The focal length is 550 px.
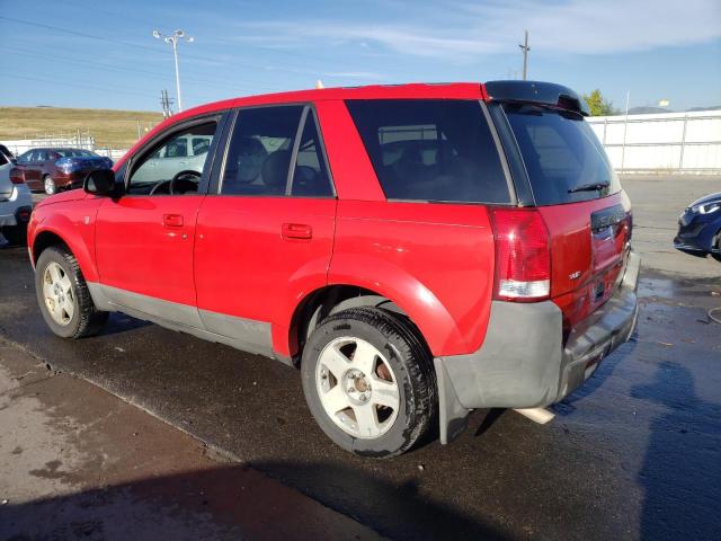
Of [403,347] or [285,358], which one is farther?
[285,358]

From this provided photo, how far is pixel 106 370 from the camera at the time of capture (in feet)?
13.4

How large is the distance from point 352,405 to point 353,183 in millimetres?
1171

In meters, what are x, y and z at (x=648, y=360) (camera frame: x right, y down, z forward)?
(2.18, 0.68, 4.14)

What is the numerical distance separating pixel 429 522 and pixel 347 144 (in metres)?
1.89

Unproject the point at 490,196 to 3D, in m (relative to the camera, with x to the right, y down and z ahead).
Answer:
(0.59, -0.33, 2.47)

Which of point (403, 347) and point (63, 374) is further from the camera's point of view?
point (63, 374)

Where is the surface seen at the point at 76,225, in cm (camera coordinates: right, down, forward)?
(-225, -35, 433)

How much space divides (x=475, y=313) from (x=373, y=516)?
1.01m

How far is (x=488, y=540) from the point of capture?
2297mm

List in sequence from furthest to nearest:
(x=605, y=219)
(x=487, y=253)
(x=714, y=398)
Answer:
(x=714, y=398) > (x=605, y=219) > (x=487, y=253)

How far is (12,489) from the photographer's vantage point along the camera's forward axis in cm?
266

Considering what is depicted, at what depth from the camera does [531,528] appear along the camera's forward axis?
7.78 feet

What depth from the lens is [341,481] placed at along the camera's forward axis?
8.89 feet

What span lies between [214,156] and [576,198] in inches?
87.0

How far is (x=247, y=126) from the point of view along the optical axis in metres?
3.44

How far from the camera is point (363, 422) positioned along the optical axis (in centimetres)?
287

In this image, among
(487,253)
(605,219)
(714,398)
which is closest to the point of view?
(487,253)

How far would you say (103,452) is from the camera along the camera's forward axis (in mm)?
2982

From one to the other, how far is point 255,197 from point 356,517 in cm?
184

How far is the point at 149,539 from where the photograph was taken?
231 cm

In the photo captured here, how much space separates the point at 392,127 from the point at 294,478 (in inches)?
73.0

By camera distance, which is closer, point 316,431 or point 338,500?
point 338,500
